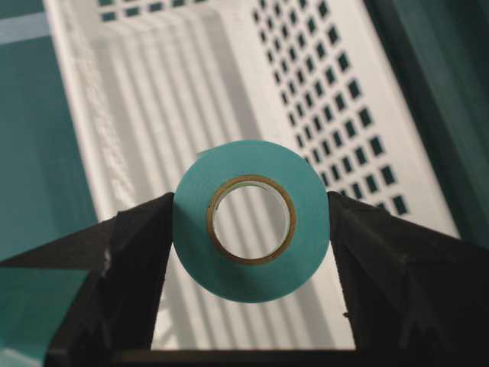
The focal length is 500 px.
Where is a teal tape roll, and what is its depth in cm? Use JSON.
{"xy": [252, 282], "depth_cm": 14.7}
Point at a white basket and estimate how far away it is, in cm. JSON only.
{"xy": [153, 92], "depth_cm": 33.6}
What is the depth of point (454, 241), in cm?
10.6
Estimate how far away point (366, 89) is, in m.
0.24
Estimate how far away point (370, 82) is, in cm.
23.7
